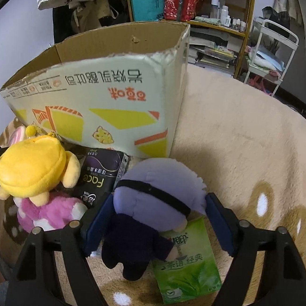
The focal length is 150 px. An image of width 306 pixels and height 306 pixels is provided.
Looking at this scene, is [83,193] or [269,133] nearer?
[83,193]

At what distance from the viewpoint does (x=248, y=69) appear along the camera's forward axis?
512 mm

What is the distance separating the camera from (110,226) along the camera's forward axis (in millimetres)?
89

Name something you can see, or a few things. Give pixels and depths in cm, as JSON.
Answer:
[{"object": "box", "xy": [103, 93], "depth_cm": 8.8}, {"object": "purple doll", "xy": [153, 207], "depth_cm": 9.0}]

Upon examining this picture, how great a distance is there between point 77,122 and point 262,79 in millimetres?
1136

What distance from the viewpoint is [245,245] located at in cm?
5.0

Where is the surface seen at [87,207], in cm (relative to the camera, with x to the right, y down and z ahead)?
(-6.0, 4.9, 11.7)

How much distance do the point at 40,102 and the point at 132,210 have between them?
137 mm

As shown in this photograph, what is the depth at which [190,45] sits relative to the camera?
679 mm

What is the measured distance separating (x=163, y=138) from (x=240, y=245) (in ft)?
0.311

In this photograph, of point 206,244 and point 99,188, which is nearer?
point 206,244

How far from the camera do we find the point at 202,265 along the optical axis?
0.275 ft

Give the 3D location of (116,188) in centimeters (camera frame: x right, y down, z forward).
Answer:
(-2.7, 2.6, 10.3)

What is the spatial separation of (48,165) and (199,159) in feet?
0.503

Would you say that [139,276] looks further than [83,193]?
No

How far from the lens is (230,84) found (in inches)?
9.16

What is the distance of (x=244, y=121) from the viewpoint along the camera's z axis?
182mm

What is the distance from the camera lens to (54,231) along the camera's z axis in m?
0.063
